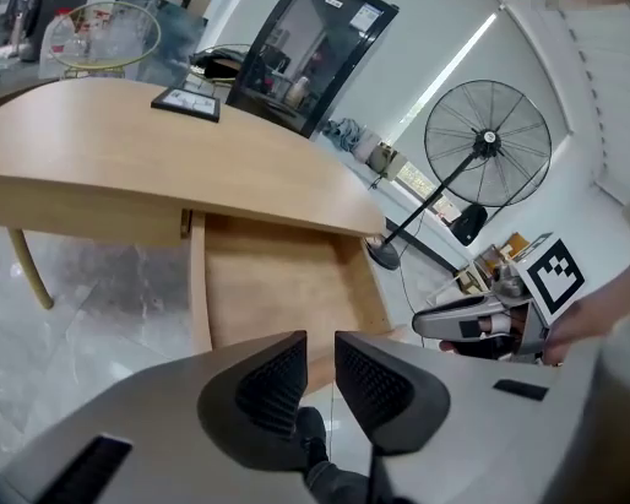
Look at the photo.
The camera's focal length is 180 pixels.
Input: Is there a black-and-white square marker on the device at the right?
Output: Yes, a black-and-white square marker is mounted on it.
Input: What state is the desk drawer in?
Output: The drawer is pulled open.
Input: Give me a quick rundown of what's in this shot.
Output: A gripper's dark jaws point at a light wood desk in a bright room, with a large fan behind it and a person's hand holding another device at the right.
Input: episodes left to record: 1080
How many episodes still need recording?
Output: 1080 episodes
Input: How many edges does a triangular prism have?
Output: 9 edges
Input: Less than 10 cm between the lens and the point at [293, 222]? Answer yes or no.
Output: No.
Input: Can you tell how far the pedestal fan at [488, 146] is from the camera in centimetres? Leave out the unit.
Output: 72.0
